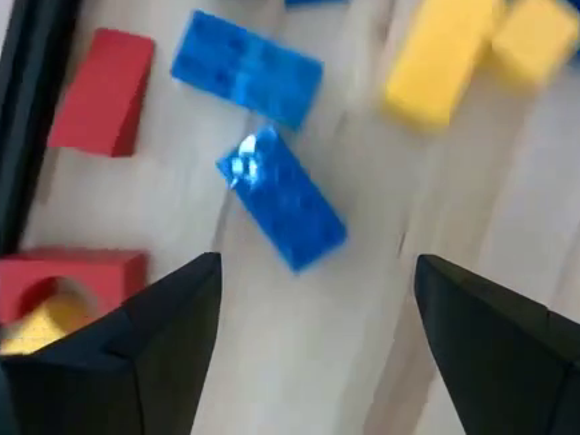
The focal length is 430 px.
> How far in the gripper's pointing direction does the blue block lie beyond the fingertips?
Roughly 3.5 inches
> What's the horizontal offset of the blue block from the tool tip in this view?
Left 0.3 inches
